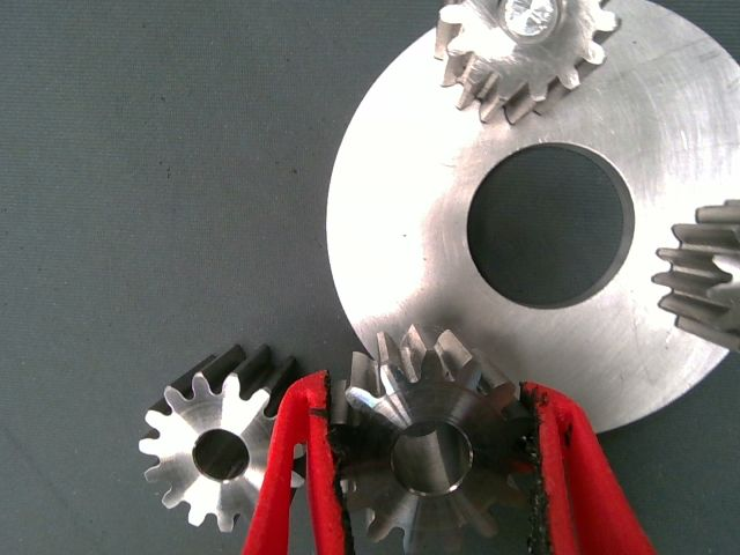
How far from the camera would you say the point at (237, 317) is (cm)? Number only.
15.6

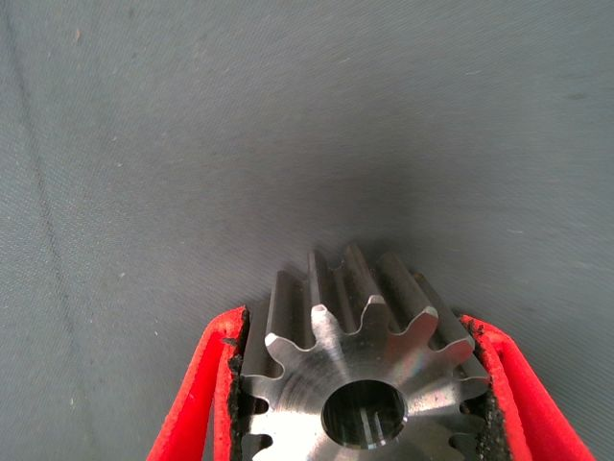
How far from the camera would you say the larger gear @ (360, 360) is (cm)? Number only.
7.0

